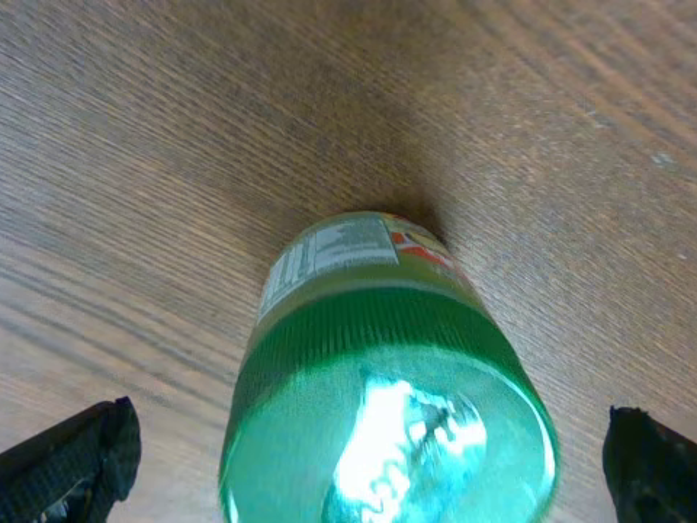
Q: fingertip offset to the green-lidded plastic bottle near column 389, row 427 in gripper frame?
Right: 0.6 centimeters / up: 0.5 centimeters / back: 0.4 centimeters
